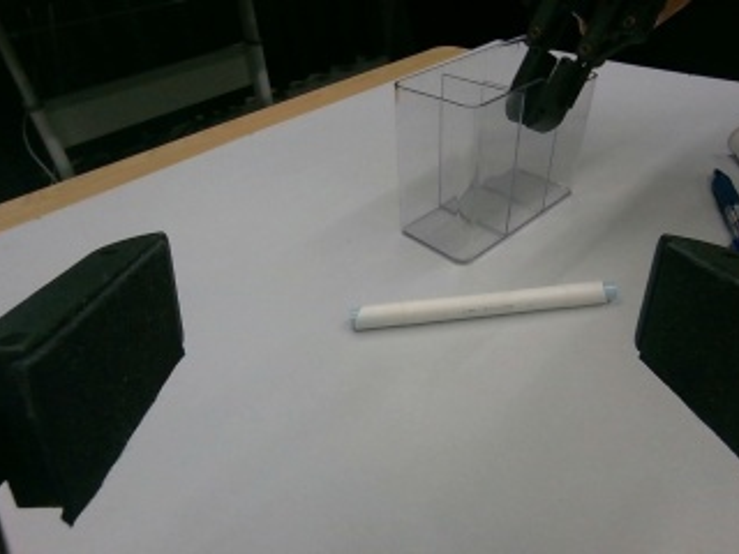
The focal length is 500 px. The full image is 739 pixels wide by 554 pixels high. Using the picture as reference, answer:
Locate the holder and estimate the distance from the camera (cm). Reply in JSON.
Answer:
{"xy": [481, 162], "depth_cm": 27.3}

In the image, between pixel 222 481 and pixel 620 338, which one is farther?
pixel 620 338

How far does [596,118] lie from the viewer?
1.537 feet

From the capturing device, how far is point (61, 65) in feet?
5.833

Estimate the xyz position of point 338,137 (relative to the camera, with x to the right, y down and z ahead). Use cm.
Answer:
(-3.0, -13.4, 47.8)

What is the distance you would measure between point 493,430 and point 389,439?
0.152ft

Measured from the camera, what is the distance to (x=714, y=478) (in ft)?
0.645

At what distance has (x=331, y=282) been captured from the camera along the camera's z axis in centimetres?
31.1

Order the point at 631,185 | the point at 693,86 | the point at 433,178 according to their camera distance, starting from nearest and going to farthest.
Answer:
the point at 433,178
the point at 631,185
the point at 693,86

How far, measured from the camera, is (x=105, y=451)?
0.070m

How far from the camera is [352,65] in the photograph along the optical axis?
9.047 feet

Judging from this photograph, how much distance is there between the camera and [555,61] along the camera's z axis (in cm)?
28.3

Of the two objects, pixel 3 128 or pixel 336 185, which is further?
pixel 3 128

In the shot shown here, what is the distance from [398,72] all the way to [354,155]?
282mm

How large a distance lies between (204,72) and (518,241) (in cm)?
178.1

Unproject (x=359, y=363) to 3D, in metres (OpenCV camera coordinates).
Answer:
(-0.005, 0.045, 0.258)

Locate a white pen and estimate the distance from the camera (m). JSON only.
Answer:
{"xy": [481, 305], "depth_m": 0.273}

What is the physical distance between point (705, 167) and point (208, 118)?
2.219 meters

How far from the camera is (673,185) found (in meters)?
0.367
